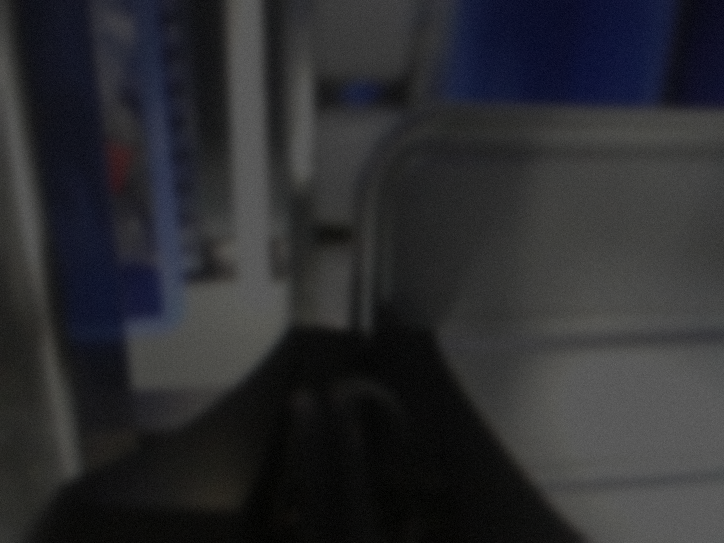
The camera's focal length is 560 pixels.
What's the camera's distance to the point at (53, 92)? 0.11 m.
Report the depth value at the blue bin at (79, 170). 0.12 m.
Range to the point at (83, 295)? 0.12 m.
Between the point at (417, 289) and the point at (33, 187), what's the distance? 0.08 m.
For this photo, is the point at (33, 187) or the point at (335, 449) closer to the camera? The point at (335, 449).
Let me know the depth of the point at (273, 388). 0.09 m.
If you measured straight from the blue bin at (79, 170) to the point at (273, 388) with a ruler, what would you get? 0.07 m.
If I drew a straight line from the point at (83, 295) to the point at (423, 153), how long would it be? 0.08 m.
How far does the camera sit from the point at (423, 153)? 0.11 m.
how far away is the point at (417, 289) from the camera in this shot 0.12 m.
